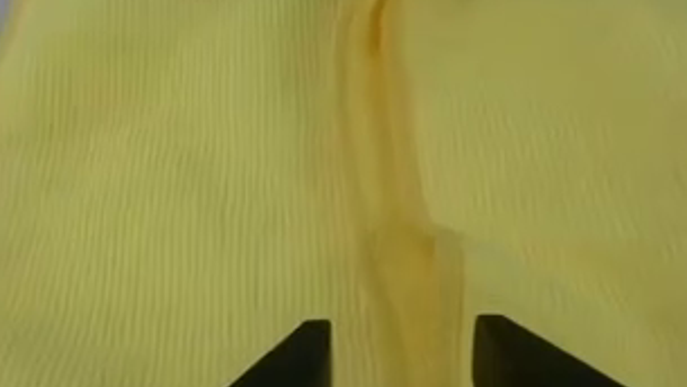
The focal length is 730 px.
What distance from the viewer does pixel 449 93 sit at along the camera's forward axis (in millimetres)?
179

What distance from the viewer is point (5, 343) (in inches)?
6.25

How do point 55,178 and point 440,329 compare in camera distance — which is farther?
point 55,178

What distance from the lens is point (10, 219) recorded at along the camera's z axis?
0.17 m

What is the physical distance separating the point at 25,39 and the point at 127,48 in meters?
0.03

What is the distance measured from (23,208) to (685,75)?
0.530 feet

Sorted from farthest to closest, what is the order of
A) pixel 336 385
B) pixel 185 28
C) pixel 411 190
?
pixel 185 28, pixel 411 190, pixel 336 385

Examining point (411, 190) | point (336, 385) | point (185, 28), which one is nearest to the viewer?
point (336, 385)

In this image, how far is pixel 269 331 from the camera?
0.15 m

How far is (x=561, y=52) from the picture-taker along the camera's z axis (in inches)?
7.24

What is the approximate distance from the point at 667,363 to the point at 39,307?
132 millimetres

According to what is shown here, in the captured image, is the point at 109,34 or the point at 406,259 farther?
the point at 109,34

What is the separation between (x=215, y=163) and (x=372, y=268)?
5.1cm

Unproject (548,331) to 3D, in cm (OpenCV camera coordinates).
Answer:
(4.0, 2.7, 14.2)

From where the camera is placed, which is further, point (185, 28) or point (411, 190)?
point (185, 28)

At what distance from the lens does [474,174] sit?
0.539 feet

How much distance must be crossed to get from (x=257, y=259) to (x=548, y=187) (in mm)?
66

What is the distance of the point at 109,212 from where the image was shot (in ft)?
0.57

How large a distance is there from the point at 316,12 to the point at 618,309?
113 mm

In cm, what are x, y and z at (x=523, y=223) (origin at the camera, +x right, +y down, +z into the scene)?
(3.8, 0.7, 15.6)

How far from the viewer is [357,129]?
6.98 inches

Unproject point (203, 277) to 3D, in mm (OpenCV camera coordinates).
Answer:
(-31, 19, 163)

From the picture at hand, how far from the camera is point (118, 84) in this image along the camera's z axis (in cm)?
19.6
